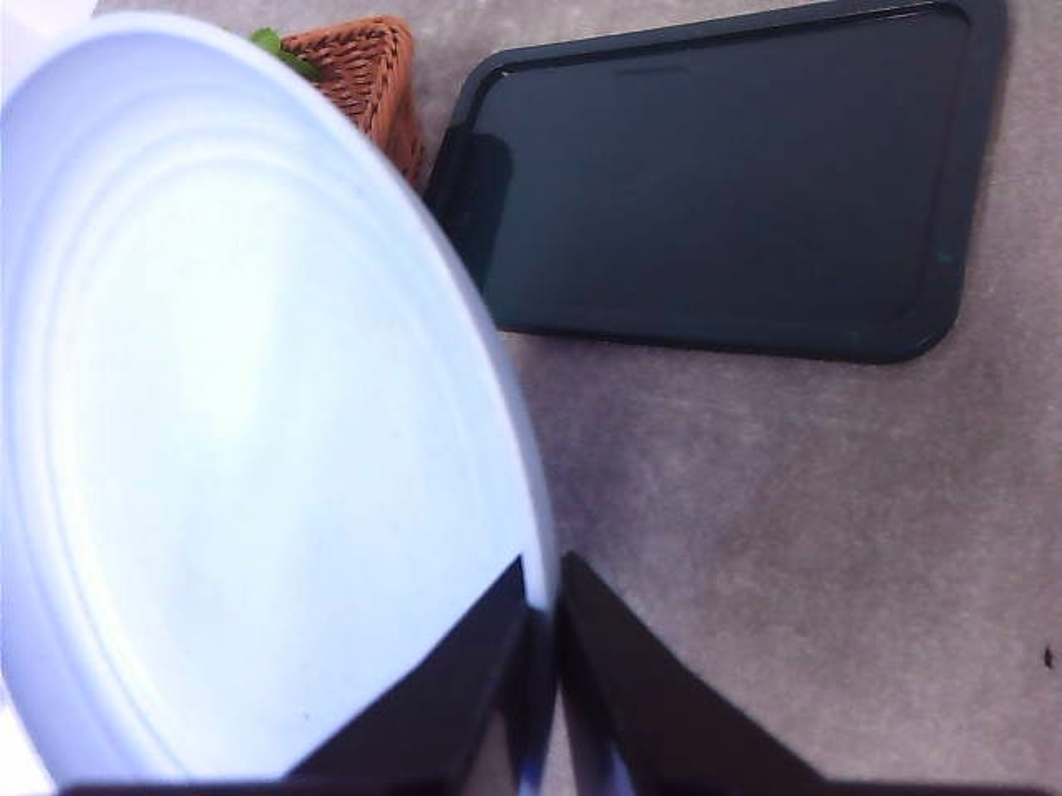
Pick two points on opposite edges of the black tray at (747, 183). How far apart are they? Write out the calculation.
Actual span ≈ 26.2 cm
Edges: (432, 180), (978, 180)
Apparent span = 978 - 432 = 546 px
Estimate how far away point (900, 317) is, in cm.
26.9
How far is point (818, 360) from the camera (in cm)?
28.3
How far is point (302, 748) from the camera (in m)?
0.163
